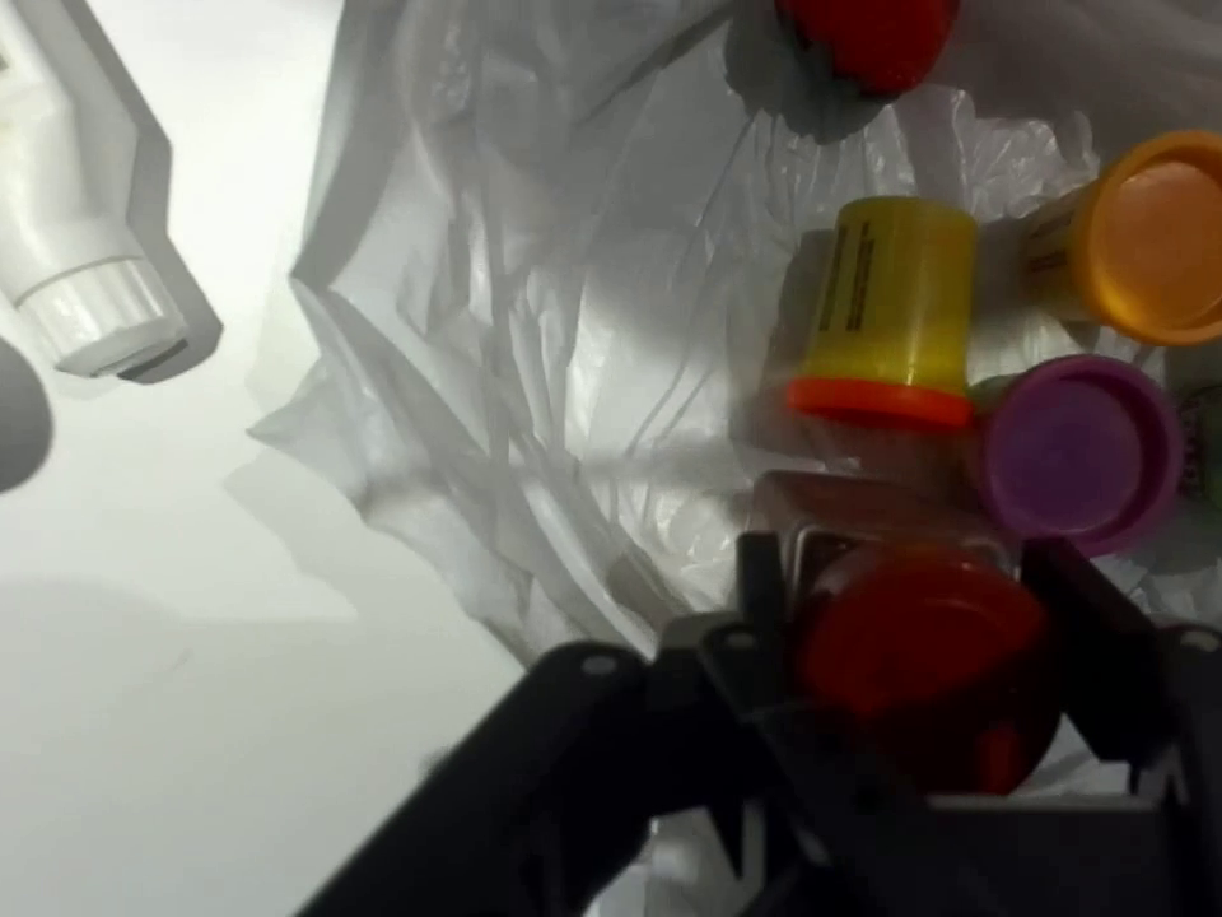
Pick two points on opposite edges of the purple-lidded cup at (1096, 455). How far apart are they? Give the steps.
True size: about 5.1 cm
Opposite edges: (981, 426), (1177, 476)
Apparent size = sqrt((1177 - 981)^2 + (476 - 426)^2) = 202 px
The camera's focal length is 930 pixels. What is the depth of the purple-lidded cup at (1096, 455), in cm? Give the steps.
Depth = focal length * true size / apparent size = 930 * 5.1 / 202 = 23.5 cm
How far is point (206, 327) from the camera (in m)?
0.260
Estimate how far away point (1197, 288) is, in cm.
23.5
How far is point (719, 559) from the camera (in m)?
0.276
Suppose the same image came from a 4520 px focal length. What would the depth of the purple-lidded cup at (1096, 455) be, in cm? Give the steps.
Depth = focal length * true size / apparent size = 4520 * 5.1 / 202 = 114.1 cm
